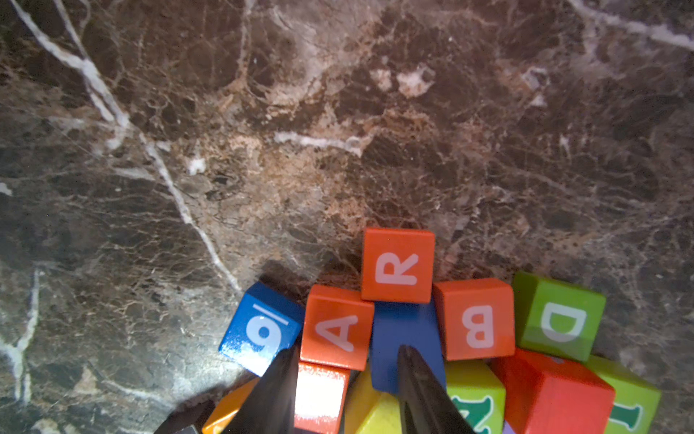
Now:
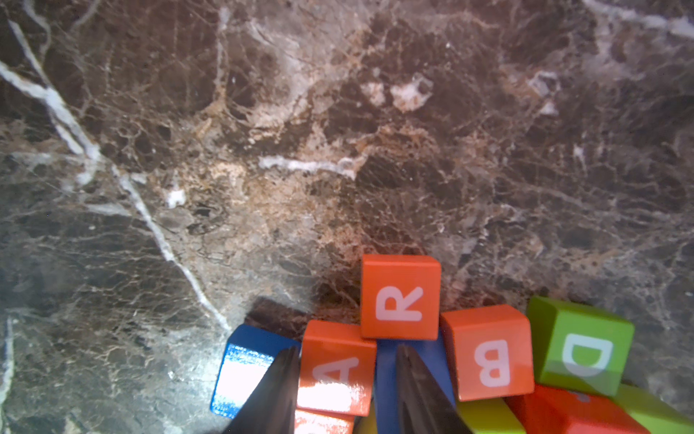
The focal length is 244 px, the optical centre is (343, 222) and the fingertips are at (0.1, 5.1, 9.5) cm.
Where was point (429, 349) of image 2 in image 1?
[422, 312]
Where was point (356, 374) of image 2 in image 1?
[355, 330]
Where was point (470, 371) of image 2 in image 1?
[457, 333]
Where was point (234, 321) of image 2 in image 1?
[244, 282]
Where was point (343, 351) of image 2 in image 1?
[344, 310]
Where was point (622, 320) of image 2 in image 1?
[595, 293]
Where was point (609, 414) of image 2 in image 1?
[580, 374]
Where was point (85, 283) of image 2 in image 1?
[109, 240]
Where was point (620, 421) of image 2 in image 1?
[589, 379]
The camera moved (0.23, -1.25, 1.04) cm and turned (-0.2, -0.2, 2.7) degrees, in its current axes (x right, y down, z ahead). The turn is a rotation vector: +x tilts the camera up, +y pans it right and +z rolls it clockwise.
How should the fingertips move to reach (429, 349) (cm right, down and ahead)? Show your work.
Match in image 1: (422, 312)
Lens distortion: small
Corrected for the turn = (422, 312) rotated by (0.2, 0.2, -2.7) degrees = (427, 307)
Disparity in y = 307 − 349 = -42 px
Pixels from centre = 307 − 222 = 85 px
Depth = (focal length × move down − pixels from centre × move ahead) / disparity = (244 × (-1.25) − 85 × 1.04) / (-42) = (-305 − 88.4) / (-42) = -393.4 / (-42) = 9.4 cm
Right of the camera ≈ 3.3 cm
Down from the camera ≈ 4.5 cm
Offset = (right, down, depth) − fingertips = (3.3, 4.5, 9.4) − (0.1, 5.1, 9.5) = (3.2, -0.6, -0.1) cm
Would the fingertips close on that exact spot? maybe
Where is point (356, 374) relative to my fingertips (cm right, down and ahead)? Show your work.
Match in image 1: (355, 330)
Lens distortion: small
Corrected for the turn = (355, 330) rotated by (0.2, 0.2, -2.7) degrees = (361, 328)
Disparity in y = 328 − 374 = -46 px
Pixels from centre = 328 − 222 = 106 px
Depth = (focal length × move down − pixels from centre × move ahead) / disparity = (244 × (-1.25) − 106 × 1.04) / (-46) = (-305 − 110.24) / (-46) = -415.24 / (-46) = 9.0 cm
Right of the camera ≈ 0.5 cm
Down from the camera ≈ 5.2 cm
Offset = (right, down, depth) − fingertips = (0.5, 5.2, 9.0) − (0.1, 5.1, 9.5) = (0.4, 0.1, -0.5) cm
Would the fingertips close on that exact spot? yes
